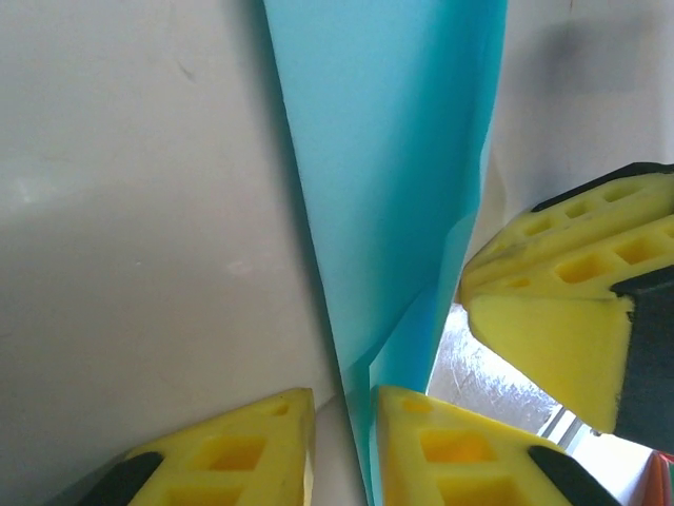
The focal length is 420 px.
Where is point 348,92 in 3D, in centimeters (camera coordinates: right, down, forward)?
(0.2, -3.2, 8.3)

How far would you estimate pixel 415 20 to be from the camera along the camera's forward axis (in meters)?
0.091

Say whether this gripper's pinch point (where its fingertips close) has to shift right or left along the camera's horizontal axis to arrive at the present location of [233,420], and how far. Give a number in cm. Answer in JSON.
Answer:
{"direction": "left", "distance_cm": 2.1}

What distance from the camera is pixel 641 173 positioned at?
12.7cm

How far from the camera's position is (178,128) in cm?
6.1

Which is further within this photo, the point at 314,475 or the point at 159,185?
the point at 314,475

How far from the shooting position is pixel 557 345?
0.095 meters

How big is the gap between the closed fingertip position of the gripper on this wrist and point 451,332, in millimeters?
50

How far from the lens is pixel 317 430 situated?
98mm

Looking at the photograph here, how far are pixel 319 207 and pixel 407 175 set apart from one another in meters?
0.029

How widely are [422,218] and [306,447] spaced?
61 mm

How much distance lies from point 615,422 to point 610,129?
14.4 cm

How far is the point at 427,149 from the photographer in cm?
10.4

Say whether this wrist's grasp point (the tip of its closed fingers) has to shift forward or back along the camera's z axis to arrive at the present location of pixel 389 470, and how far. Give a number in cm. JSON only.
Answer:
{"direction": "back", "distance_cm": 2.1}

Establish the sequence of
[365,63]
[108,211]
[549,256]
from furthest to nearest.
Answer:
[549,256] > [365,63] > [108,211]

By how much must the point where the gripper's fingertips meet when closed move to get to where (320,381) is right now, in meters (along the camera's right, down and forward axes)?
(-0.005, -0.005, 0.001)

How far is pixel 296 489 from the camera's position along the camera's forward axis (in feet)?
0.217

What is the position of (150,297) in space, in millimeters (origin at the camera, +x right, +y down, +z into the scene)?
(-29, 7, 64)

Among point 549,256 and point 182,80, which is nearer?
point 182,80

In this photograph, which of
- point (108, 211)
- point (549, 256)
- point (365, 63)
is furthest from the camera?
point (549, 256)

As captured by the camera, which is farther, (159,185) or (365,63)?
(365,63)

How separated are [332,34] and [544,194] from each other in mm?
111

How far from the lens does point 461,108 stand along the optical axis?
0.362 feet

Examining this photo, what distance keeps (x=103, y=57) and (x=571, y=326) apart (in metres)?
0.100

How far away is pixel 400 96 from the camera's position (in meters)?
0.094

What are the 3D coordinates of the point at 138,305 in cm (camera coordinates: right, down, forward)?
(-3.1, 0.8, 6.3)
